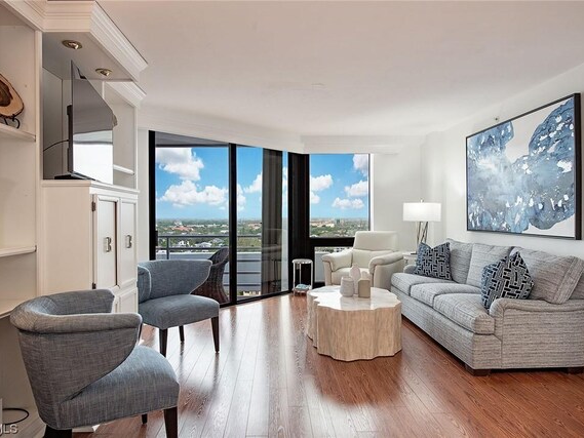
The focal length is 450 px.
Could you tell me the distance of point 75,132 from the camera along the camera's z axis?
7.90 ft

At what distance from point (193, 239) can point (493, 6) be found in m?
4.57

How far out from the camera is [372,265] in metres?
5.49

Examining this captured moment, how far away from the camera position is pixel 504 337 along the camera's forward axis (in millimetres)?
3333

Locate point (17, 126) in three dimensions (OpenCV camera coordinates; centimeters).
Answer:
(-138, -46, 223)

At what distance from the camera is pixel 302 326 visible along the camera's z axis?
4.72 metres

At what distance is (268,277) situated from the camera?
642 cm

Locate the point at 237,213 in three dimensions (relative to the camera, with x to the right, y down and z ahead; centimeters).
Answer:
(-72, -7, 598)

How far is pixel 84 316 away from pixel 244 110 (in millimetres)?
3778

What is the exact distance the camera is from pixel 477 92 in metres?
4.39

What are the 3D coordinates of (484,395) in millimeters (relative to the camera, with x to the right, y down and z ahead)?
(1242, 1138, 2950)

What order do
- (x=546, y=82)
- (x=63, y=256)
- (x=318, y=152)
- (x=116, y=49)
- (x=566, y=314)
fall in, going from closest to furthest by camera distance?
(x=63, y=256) → (x=116, y=49) → (x=566, y=314) → (x=546, y=82) → (x=318, y=152)

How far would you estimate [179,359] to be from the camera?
362cm

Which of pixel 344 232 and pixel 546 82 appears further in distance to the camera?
pixel 344 232

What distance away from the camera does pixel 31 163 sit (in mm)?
2270

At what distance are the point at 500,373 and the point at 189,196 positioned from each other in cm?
425

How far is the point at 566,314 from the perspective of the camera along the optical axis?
3.33 metres

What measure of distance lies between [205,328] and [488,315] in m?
2.68

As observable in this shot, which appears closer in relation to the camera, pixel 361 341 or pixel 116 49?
pixel 116 49

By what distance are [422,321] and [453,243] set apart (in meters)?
1.33

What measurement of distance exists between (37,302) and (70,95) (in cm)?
123

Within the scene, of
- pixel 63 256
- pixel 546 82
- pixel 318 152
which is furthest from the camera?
pixel 318 152
